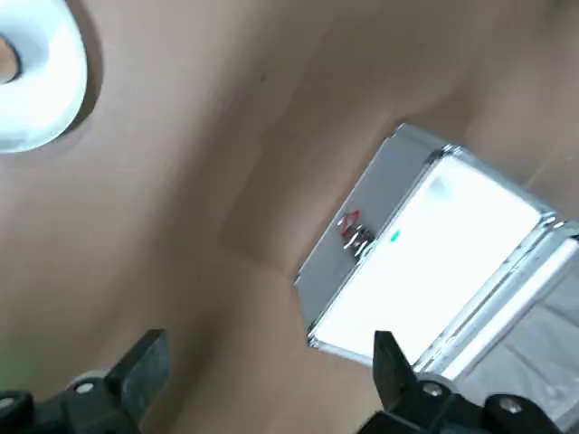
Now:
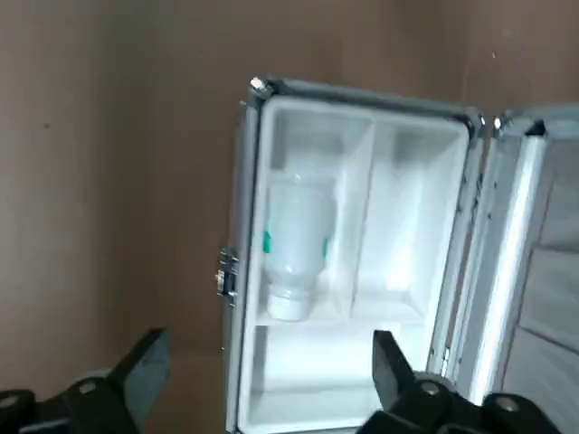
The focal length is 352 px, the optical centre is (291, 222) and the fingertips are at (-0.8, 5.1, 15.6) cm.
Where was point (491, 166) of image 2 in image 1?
[540, 246]
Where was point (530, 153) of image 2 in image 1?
[566, 249]
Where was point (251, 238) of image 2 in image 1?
[387, 227]
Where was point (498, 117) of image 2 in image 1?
[562, 222]
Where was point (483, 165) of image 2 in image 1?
[536, 243]
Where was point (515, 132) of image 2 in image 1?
[565, 233]
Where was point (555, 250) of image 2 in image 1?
[553, 311]
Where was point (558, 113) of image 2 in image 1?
out of view
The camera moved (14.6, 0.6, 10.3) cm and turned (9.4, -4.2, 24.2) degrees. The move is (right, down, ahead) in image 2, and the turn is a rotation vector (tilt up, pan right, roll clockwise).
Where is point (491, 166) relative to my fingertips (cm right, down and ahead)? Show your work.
Match in image 1: (540, 246)
Lens distortion: small
Without the rotation = (540, 246) rotated by (-9.4, 4.2, -24.2) degrees = (580, 189)
Shift in x = 580 - 491 = 89 px
Pixels from centre = 580 - 291 = 289 px
Depth = (focal length × move right - pixels from centre × move ahead) / shift = (352 × 14.6 - 289 × 10.3) / 89 = (5139.2 - 2976.7) / 89 = 2162.5 / 89 = 24.3 cm
Right of the camera ≈ 14.0 cm
Down from the camera ≈ -3.9 cm
Offset = (right, down, depth) - fingertips = (14.0, -3.9, 24.3) - (-0.8, 5.1, 15.6) = (14.8, -9.0, 8.7) cm
Between the fingers? no
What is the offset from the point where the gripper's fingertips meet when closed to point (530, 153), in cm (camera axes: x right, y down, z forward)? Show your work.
Match in image 1: (566, 249)
Lens distortion: small
Without the rotation = (566, 249) rotated by (-9.4, 4.2, -24.2) degrees = (607, 181)
Shift in x = 607 - 530 = 77 px
Pixels from centre = 607 - 291 = 316 px
Depth = (focal length × move right - pixels from centre × move ahead) / shift = (352 × 14.6 - 316 × 10.3) / 77 = (5139.2 - 3254.8) / 77 = 1884.4 / 77 = 24.5 cm
Right of the camera ≈ 16.9 cm
Down from the camera ≈ -4.9 cm
Offset = (right, down, depth) - fingertips = (16.9, -4.9, 24.5) - (-0.8, 5.1, 15.6) = (17.7, -10.0, 8.9) cm
Between the fingers? no
